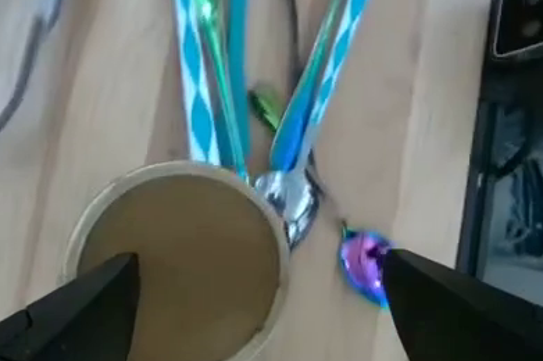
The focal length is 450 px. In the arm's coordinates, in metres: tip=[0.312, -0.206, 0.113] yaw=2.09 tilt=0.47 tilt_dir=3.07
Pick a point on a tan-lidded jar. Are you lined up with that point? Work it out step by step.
Tan-lidded jar: pixel (182, 272)
Going straight down, the gripper lands at: (242, 258)
Offset right in the picture ≈ -0.016 m
Offset up in the picture ≈ -0.004 m
Picture right, in the arm's axes = (cos(yaw), sin(yaw)) = (cos(2.09), sin(2.09)) = (-0.496, 0.868)
Picture up, in the arm's axes = (-sin(yaw), cos(yaw)) = (-0.868, -0.496)
Move = offset right × picture right + offset up × picture up = -0.016 × (-0.496, 0.868) + (-0.004) × (-0.868, -0.496) = (0.011, -0.012) m
Goal = tip + move = (0.312, -0.206) + (0.011, -0.012) = (0.323, -0.218) m
Length of the move = √(0.011² + (-0.012)²) = 0.016 m
Lined up (within 0.02 m)? 0.016 < 0.02, so yes
